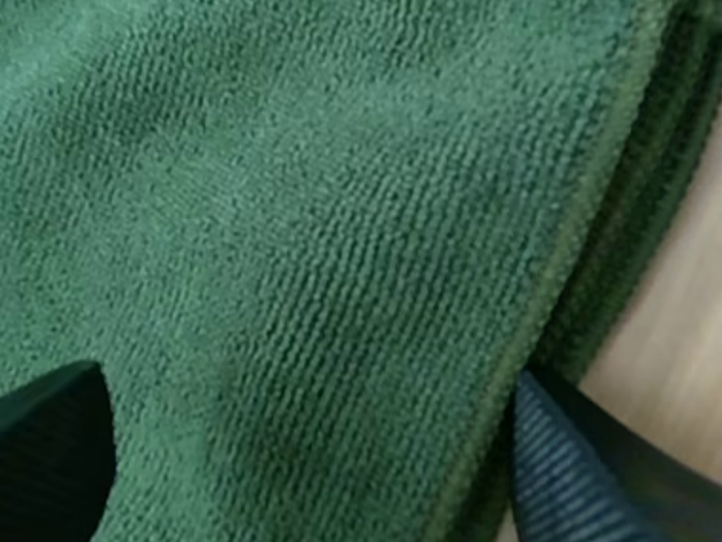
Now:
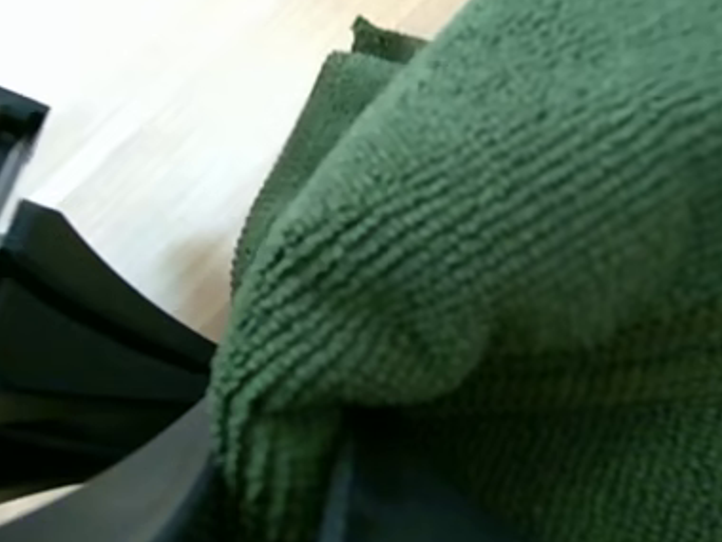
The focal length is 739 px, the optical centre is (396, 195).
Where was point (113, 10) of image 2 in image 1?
out of view
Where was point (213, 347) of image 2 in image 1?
out of view
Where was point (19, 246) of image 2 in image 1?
out of view
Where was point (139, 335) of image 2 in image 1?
out of view
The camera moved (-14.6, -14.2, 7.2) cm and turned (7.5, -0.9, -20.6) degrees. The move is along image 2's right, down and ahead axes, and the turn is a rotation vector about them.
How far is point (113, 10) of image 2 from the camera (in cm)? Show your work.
Match in image 1: out of view, so can't triangulate
Estimated depth ~ 30.1 cm
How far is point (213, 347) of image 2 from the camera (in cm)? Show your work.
Match in image 1: out of view, so can't triangulate
Estimated depth ~ 17.2 cm
